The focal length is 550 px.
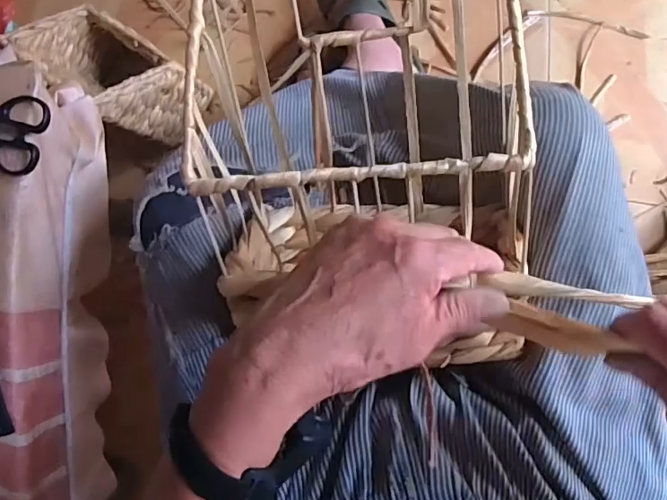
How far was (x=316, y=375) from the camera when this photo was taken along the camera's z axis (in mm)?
270

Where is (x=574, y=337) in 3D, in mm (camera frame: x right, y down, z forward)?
(134, 49, 285)

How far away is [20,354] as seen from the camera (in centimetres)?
46.8

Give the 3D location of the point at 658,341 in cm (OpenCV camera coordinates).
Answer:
(16.8, 4.8, 24.8)

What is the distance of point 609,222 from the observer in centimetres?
38.8

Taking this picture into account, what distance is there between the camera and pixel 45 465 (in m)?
0.504

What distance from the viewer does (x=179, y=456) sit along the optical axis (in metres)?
0.283

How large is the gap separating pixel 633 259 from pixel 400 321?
236mm

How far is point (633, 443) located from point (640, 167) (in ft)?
1.951

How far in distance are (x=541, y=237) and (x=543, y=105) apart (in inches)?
4.41

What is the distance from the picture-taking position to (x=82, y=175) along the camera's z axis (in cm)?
55.9

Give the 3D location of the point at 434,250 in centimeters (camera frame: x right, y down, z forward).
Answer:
(5.3, 0.0, 28.6)

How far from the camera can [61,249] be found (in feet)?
1.761

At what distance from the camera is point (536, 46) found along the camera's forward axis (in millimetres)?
844

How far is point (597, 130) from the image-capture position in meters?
0.402
